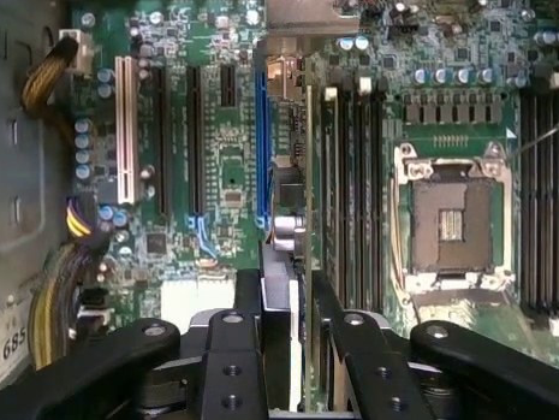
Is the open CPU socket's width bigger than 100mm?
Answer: No
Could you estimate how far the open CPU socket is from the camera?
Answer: That's 291mm.
